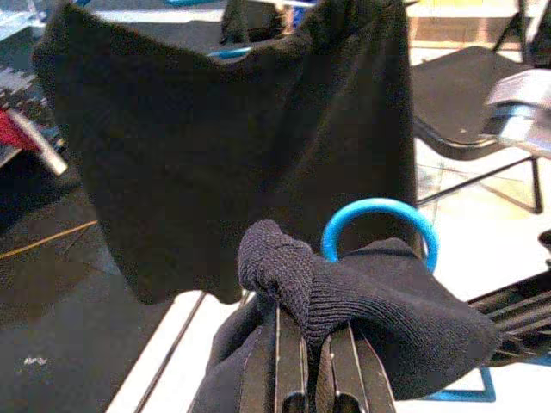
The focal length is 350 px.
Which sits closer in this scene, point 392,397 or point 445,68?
point 392,397

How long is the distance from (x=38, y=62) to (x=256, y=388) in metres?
0.373

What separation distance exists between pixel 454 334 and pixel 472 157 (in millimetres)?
842

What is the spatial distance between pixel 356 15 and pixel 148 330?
92.1 cm

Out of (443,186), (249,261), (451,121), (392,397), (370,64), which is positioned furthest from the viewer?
(443,186)

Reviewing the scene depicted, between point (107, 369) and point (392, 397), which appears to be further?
point (107, 369)

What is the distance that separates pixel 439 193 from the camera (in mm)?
1065

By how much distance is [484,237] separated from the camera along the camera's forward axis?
0.986 metres

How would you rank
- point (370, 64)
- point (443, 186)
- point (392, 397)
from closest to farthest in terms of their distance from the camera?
point (392, 397) < point (370, 64) < point (443, 186)

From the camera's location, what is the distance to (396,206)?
0.145 m

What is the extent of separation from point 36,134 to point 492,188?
148.3cm

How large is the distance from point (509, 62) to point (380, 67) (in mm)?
850

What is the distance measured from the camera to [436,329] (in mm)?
91

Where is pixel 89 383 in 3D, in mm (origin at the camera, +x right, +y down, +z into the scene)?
(-481, 444, 882)

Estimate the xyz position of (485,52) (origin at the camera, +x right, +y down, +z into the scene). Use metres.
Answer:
(0.616, -0.463, 1.009)

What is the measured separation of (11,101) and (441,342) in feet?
4.130

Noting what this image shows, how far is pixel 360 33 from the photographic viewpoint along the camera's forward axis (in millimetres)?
324

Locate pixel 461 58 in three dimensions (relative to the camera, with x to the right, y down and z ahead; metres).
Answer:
(0.544, -0.445, 1.009)

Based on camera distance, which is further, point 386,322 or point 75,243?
point 75,243

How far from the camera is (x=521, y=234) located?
971mm

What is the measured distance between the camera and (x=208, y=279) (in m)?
0.520

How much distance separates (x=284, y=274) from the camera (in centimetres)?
8.6

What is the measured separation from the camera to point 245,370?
0.072 meters
